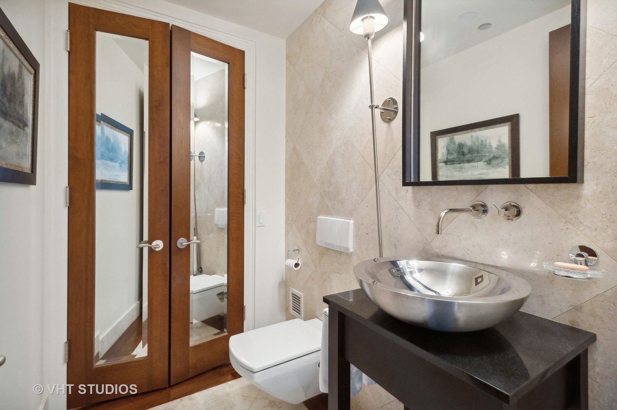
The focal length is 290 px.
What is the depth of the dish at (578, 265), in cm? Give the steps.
Edges: (543, 267), (598, 258)
Actual size ≈ 14.2 cm
Size in pixels = √((598 - 543)² + (267 - 258)²) = 56 px
Distance from the camera = focal length · actual size / size in pixels = 290 · 14.2 / 56 = 73.5 cm
